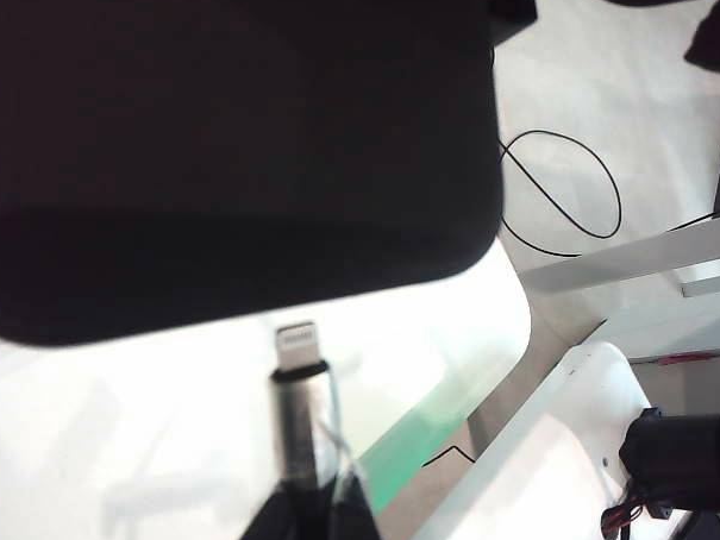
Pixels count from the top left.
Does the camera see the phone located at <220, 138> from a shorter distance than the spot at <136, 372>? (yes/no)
Yes

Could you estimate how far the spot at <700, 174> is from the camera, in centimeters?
The depth is 243.3 cm.

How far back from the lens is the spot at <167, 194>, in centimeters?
6.8 cm, roughly.

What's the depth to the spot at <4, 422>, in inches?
Looks like 9.1 in.

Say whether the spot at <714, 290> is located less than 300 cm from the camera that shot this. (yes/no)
Yes

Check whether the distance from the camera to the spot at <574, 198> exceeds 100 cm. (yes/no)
Yes

